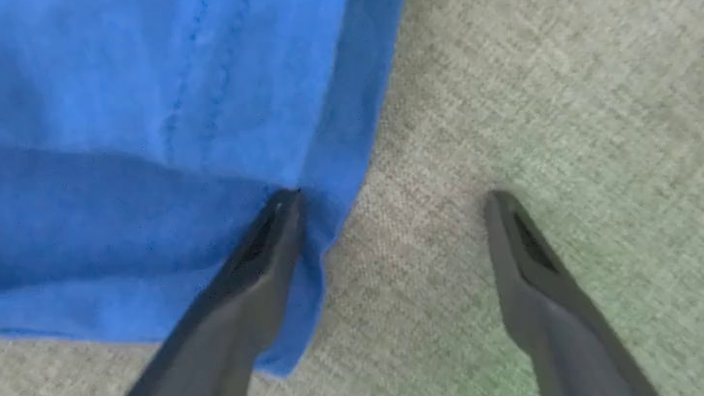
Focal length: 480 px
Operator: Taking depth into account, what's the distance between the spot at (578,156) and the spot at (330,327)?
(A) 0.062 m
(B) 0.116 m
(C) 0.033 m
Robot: A
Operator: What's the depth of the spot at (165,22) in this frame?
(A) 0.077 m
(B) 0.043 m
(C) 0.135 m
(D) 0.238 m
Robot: A
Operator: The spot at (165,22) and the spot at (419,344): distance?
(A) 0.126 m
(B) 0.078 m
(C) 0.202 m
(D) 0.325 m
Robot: B
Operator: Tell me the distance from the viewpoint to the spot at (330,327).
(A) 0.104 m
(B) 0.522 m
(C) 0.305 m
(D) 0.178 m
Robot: A
